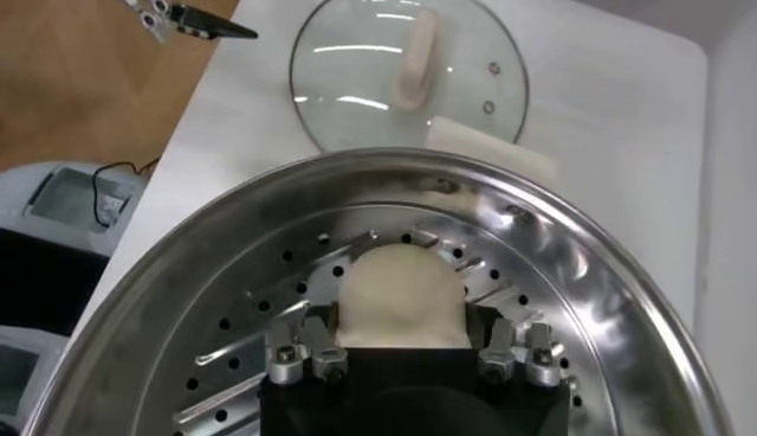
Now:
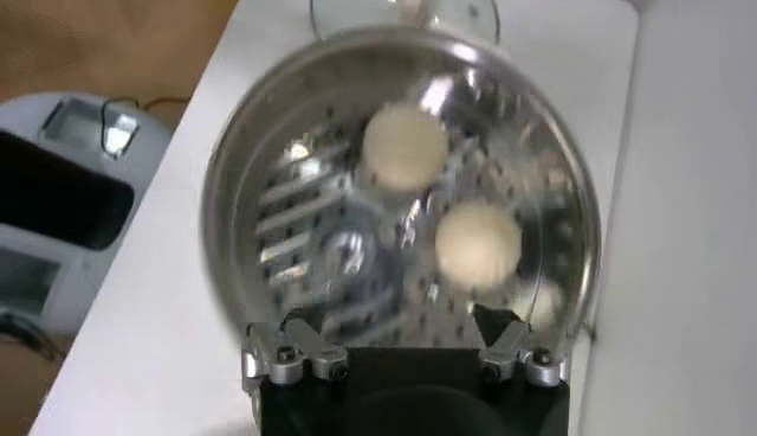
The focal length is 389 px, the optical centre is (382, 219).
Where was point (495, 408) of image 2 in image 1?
on the gripper
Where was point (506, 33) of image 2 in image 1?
[541, 100]
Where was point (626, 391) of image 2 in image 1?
out of view
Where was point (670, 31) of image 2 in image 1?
out of view
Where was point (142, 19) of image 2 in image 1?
[145, 73]
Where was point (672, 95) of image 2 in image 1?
out of view
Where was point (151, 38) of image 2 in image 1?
[154, 92]
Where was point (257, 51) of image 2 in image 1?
[214, 149]
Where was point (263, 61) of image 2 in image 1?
[222, 161]
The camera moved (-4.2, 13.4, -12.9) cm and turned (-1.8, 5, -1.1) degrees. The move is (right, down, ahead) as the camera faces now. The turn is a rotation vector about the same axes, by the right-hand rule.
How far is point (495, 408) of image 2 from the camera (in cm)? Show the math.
Same point in image 1: it moves with the camera, so can't triangulate
Depth ≈ 13.4 cm
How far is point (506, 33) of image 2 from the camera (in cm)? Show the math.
Same point in image 1: (541, 100)
Lens distortion: small
Without the rotation = (541, 100) rotated by (1.8, -5, 1.1) degrees = (506, 93)
Parallax in y = 93 − 33 = 60 px
Pixels from centre = 93 − 219 = -126 px
Depth = (focal length × move down − pixels from centre × move ahead) ÷ parallax = (389 × 13.4 − (-126) × (-12.9)) ÷ 60 = (5212.6 − 1625.4) ÷ 60 = 3587.2 ÷ 60 = 59.8 cm
